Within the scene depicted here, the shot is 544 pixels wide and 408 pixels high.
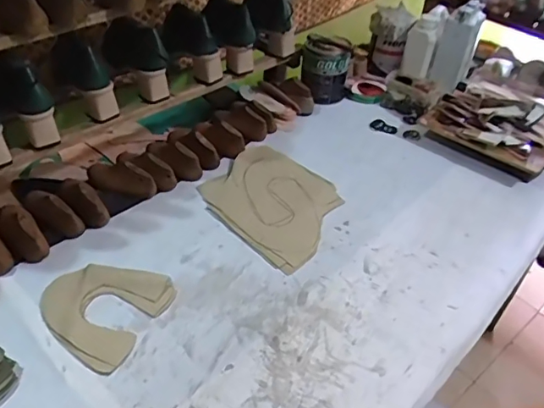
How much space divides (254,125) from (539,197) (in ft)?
1.96

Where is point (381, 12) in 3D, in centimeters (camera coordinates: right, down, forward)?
(27.4, -48.1, 123.9)

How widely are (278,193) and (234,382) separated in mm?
371

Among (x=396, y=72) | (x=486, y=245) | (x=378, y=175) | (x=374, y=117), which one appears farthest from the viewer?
(x=396, y=72)

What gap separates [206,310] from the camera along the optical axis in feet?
2.38

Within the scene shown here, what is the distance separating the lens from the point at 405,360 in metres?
0.68

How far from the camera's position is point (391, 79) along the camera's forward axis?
1230 mm

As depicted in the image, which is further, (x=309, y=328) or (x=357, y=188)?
(x=357, y=188)

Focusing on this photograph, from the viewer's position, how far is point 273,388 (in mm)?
638

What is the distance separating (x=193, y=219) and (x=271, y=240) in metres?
0.14

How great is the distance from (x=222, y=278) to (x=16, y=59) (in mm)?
458

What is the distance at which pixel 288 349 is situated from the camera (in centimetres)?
68.2

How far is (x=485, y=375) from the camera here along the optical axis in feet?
4.98

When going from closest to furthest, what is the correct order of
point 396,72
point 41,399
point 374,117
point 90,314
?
1. point 41,399
2. point 90,314
3. point 374,117
4. point 396,72

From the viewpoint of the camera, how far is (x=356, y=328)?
712mm

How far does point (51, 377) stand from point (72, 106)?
28.58 inches

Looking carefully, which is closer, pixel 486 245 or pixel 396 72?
pixel 486 245

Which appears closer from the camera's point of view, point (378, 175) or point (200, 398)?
point (200, 398)

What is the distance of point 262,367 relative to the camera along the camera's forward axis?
25.96 inches

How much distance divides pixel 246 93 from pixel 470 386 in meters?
1.10

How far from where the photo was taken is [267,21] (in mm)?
1068

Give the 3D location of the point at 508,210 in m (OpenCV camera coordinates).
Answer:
(0.446, 0.012, 0.932)

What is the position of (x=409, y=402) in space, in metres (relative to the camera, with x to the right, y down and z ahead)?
(0.176, 0.253, 0.630)
